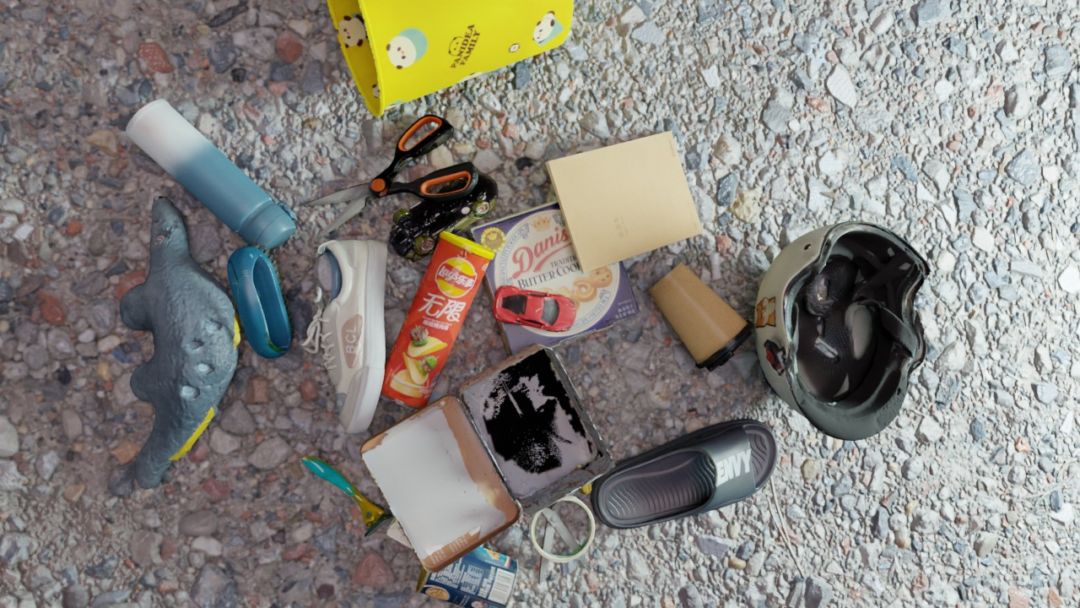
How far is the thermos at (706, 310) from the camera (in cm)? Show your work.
Edge pixels: (654, 284), (733, 355)
Physical size parallel to the image plane ≈ 14.1 cm
Size in the image = √((733 − 654)² + (355 − 284)²) = 106 px
Focal length ≈ 770 px
Distance = focal length × physical size / size in the image = 770 × 14.1 / 106 = 102.4 cm
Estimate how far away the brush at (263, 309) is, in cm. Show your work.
Edge pixels: (244, 246), (276, 357)
Physical size parallel to the image plane ≈ 13.9 cm
Size in the image = √((276 − 244)² + (357 − 246)²) = 116 px
Distance = focal length × physical size / size in the image = 770 × 13.9 / 116 = 92.3 cm
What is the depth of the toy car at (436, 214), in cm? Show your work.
Edge pixels: (390, 245), (497, 185)
Physical size parallel to the image plane ≈ 15.8 cm
Size in the image = √((497 − 390)² + (245 − 185)²) = 123 px
Distance = focal length × physical size / size in the image = 770 × 15.8 / 123 = 98.9 cm
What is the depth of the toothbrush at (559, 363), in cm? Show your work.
Edge pixels: (554, 351), (577, 492)
Physical size parallel to the image plane ≈ 18.6 cm
Size in the image = √((577 − 554)² + (492 − 351)²) = 143 px
Distance = focal length × physical size / size in the image = 770 × 18.6 / 143 = 100.2 cm
